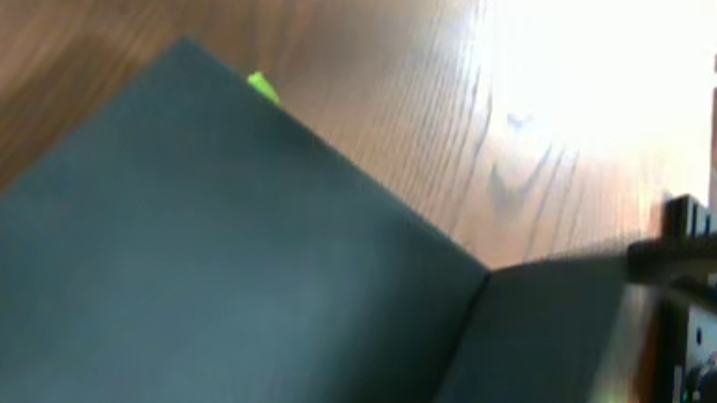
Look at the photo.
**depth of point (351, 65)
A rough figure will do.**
Roughly 17 inches.

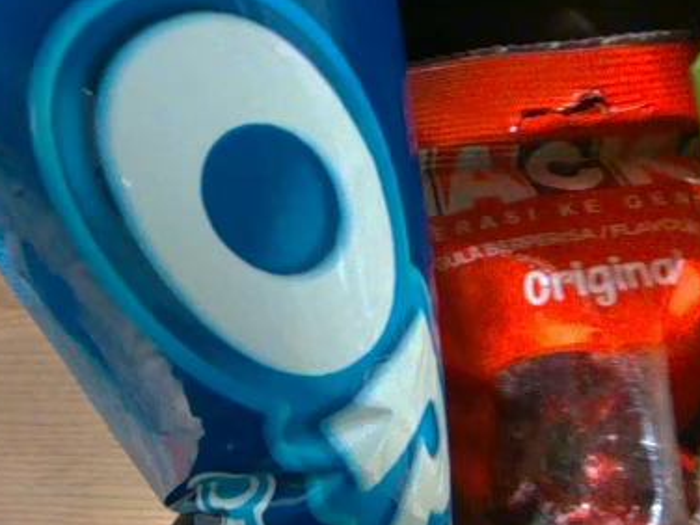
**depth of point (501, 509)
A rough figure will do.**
Roughly 4 inches.

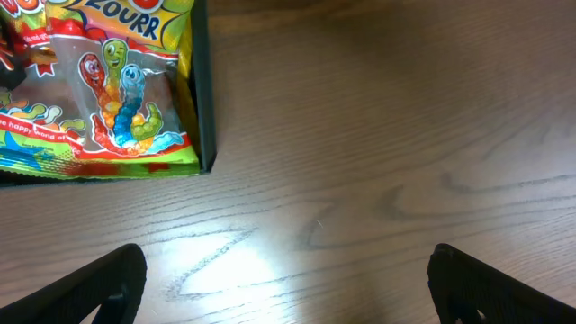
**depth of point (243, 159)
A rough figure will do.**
Roughly 11 inches.

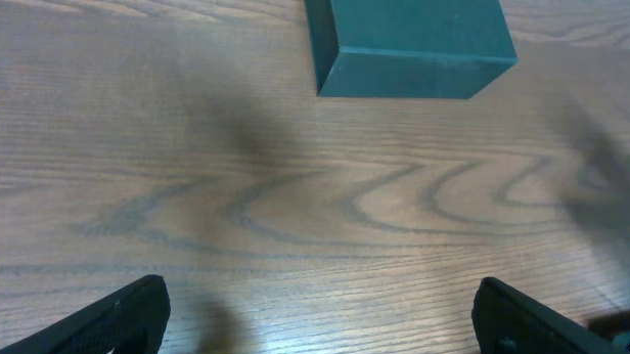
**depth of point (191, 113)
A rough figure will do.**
Roughly 13 inches.

